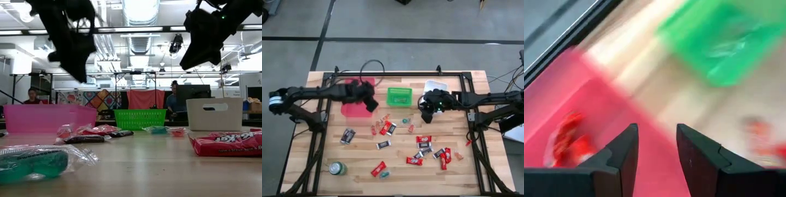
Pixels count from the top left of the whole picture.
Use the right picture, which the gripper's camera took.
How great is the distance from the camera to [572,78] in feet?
0.91

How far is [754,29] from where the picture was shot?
27.0cm

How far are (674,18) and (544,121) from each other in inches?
9.60

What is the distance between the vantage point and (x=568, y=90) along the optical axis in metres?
0.27

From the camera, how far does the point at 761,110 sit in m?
0.24

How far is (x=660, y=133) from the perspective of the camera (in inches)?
9.67

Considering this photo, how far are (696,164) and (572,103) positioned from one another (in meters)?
0.24

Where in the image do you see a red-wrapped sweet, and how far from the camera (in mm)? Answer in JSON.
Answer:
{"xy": [569, 143], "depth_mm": 238}

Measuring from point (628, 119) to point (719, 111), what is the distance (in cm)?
12.6

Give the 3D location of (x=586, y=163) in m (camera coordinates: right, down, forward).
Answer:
(-0.024, 0.022, 0.059)

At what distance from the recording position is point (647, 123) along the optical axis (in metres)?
0.25

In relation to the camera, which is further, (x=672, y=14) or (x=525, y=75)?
(x=525, y=75)

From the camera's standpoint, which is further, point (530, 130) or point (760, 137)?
point (530, 130)

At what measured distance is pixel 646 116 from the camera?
253mm

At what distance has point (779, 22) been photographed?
0.811 feet

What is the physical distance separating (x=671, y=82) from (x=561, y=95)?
174mm

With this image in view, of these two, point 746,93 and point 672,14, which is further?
point 746,93

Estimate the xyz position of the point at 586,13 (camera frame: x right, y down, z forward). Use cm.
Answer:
(-11.5, -14.3, 28.9)
